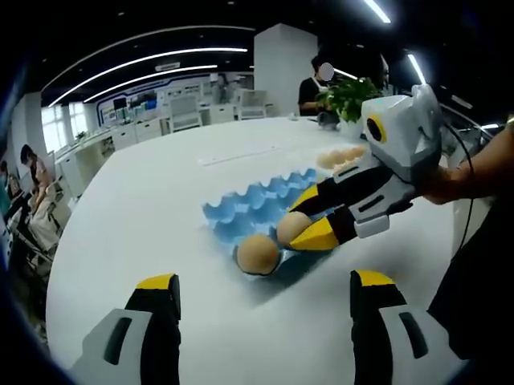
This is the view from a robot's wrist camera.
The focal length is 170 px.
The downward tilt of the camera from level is 33 deg.
